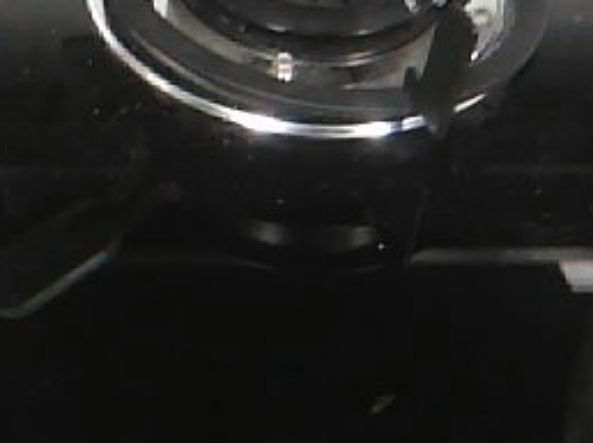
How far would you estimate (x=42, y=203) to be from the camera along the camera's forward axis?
361 mm

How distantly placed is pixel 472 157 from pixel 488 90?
0.030 meters

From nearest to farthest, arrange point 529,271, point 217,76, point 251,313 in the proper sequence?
point 251,313 → point 529,271 → point 217,76

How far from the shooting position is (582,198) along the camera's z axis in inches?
15.37

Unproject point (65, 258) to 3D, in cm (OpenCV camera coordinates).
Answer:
(-7.2, 1.1, 34.7)

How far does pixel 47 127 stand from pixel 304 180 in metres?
0.091

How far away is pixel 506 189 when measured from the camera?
15.31 inches

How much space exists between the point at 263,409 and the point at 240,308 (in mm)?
35

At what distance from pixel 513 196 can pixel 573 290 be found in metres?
0.041

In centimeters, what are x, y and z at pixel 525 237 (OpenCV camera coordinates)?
(7.5, 0.5, 37.5)

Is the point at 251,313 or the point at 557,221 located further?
the point at 557,221

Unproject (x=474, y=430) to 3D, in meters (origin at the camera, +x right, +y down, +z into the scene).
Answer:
(0.050, 0.058, 0.325)

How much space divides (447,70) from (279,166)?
0.065 m

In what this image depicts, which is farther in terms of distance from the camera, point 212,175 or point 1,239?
point 212,175

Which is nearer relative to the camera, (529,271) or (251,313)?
(251,313)

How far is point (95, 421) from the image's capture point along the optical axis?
31.1 cm

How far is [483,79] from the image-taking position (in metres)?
0.412

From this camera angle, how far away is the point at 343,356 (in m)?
0.336

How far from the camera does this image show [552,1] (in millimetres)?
464

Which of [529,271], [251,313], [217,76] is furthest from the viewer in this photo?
[217,76]

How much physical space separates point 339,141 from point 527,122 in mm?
72

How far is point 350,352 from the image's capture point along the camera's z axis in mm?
337

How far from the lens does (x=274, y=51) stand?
1.323 feet
